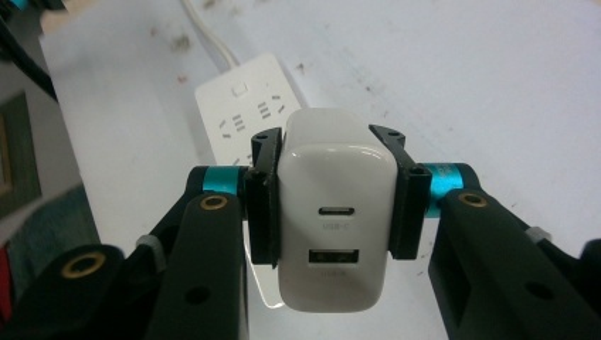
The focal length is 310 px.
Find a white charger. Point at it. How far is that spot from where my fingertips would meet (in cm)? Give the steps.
Where the fingertips would meet: pixel (324, 187), depth ≈ 11.2 cm
White charger: pixel (336, 167), depth ≈ 7.8 cm
Ahead = object depth - fingertip depth = 7.8 - 11.2 = -3.4 cm
Right of the fingertips ≈ 0.0 cm
Down from the fingertips ≈ -0.7 cm
Straight-line distance = √(ahead² + right² + down²) = √((-3.4)² + 0.0² + (-0.7)²) = 3.5 cm
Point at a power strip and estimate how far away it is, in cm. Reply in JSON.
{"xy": [247, 101], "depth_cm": 28.1}
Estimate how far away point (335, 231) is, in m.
0.085
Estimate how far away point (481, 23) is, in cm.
29.4
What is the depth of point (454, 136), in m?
0.259
